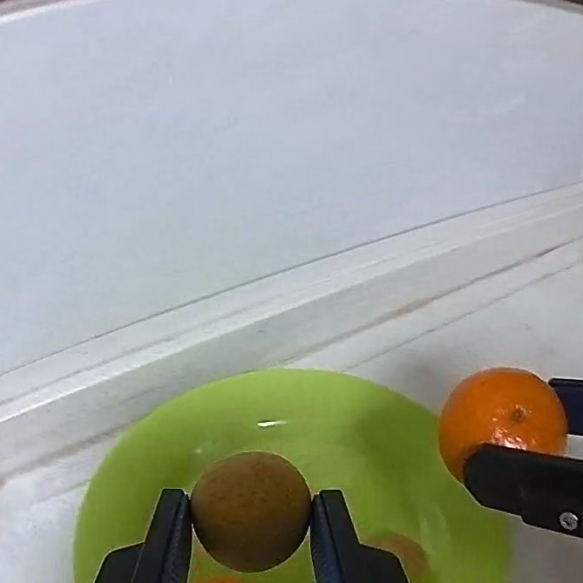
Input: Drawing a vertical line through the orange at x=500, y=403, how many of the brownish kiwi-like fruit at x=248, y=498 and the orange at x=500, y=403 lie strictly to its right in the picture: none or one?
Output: None
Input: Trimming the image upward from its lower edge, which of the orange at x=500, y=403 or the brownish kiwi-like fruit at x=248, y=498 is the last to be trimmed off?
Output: The orange
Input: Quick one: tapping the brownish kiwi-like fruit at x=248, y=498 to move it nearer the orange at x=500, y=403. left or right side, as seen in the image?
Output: Left
